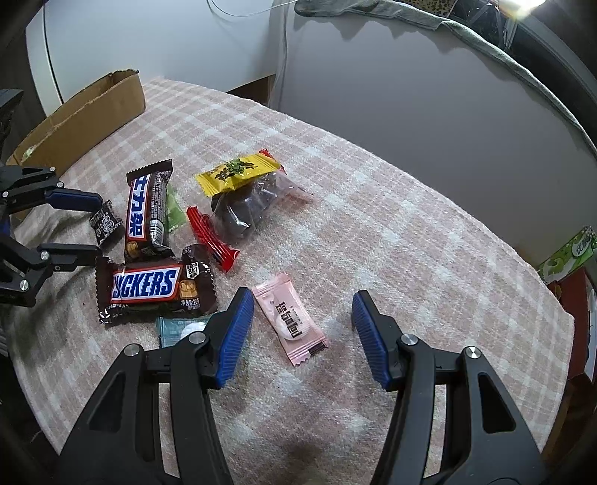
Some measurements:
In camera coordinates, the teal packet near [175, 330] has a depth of 4 in.
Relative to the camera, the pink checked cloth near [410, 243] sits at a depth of 6 in.
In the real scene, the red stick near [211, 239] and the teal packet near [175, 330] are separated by 2 in, point to point.
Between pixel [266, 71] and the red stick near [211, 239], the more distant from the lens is pixel [266, 71].
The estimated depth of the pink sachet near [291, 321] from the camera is 5 in.
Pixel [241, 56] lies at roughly 19 in from the camera.
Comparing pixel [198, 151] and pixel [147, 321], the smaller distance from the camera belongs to pixel [147, 321].
